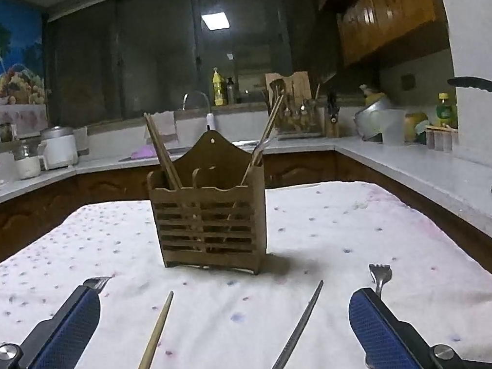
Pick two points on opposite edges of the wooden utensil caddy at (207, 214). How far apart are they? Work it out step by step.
Physical size ~ 18.7 cm
Edges: (204, 134), (209, 266)
Size in pixels = sqrt((209 - 204)**2 + (266 - 134)**2) = 132 px
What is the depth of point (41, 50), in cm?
203.4
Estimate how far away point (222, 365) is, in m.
0.23
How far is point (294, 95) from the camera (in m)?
1.69
